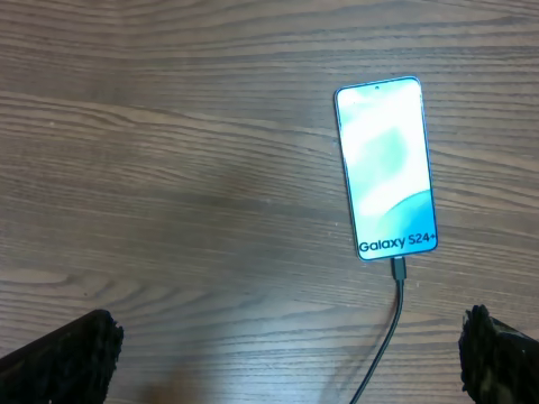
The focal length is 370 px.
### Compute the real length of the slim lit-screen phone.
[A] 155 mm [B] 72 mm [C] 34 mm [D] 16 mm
[A]

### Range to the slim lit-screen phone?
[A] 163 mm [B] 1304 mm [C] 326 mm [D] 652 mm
[C]

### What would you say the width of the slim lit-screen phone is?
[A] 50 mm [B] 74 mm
[B]

